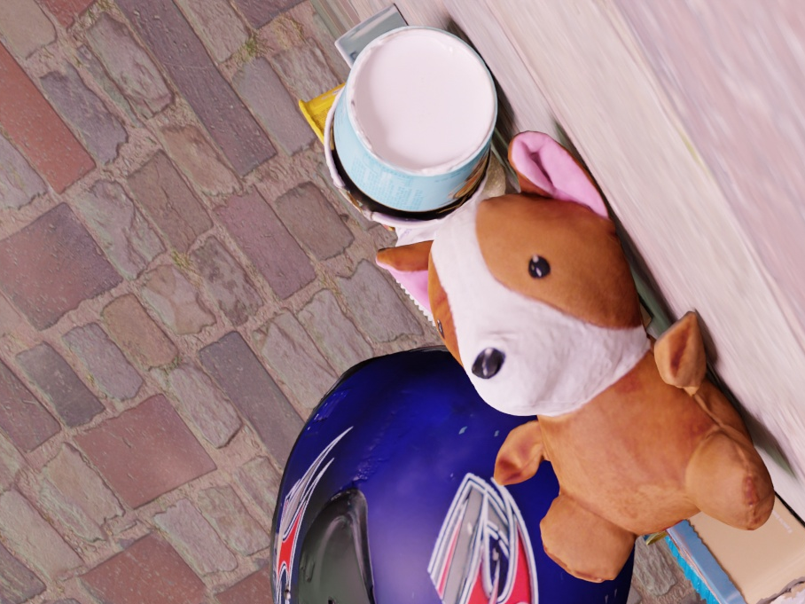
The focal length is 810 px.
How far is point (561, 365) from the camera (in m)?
0.317
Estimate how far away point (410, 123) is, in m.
0.420
